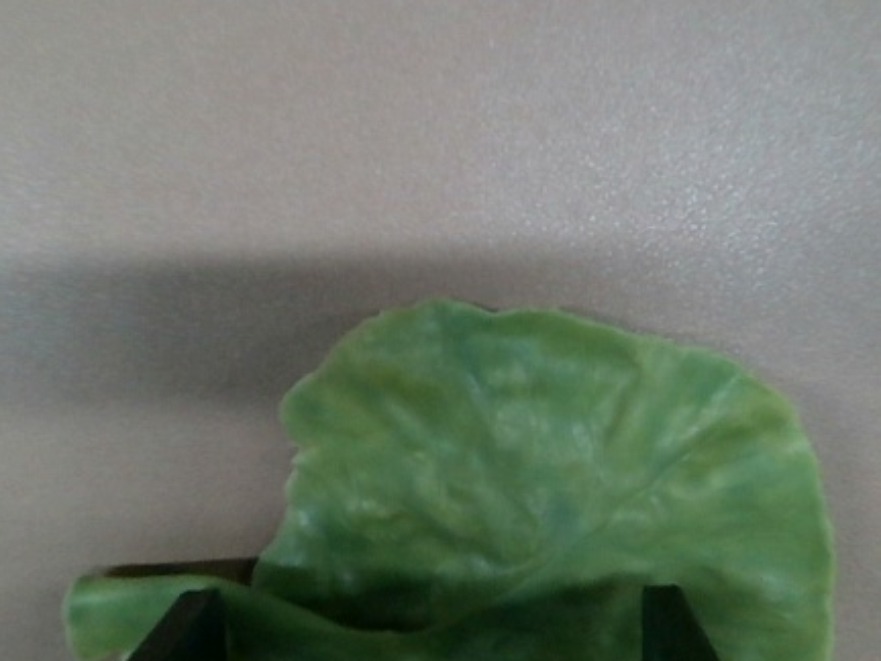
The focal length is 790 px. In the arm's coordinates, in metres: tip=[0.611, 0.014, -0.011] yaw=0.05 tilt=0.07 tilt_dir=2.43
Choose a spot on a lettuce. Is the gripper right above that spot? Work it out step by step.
Lettuce: at (533, 553)
Spot straight below the gripper: (434, 606)
Error right in the image ~ 0.020 m
Error up in the image ~ 0.020 m
Image right, in the arm's axes = (cos(yaw), sin(yaw)) = (cos(0.05), sin(0.05)) = (0.999, 0.050)
Image up, in the arm's axes = (-sin(yaw), cos(yaw)) = (-0.050, 0.999)
Move = error right * image right + error up * image up = 0.020 * (0.999, 0.050) + 0.020 * (-0.050, 0.999) = (0.019, 0.021) m
New position = tip + move = (0.611, 0.014) + (0.019, 0.021) = (0.630, 0.035) m
Distance to move = sqrt(0.019**2 + 0.021**2) = 0.028 m
Lined up (within 0.02 m)? 0.028 >= 0.02, so no
